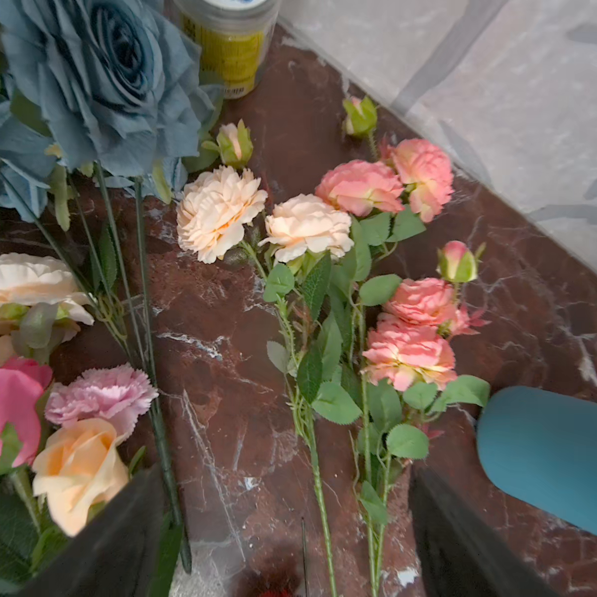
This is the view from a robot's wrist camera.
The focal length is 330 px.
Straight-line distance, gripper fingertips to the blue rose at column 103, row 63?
Approx. 175 millimetres
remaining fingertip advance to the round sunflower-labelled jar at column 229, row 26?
Approx. 223 millimetres
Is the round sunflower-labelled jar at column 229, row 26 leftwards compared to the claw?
Yes
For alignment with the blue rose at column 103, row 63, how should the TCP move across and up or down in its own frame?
Left: 80 millimetres, up: 108 millimetres
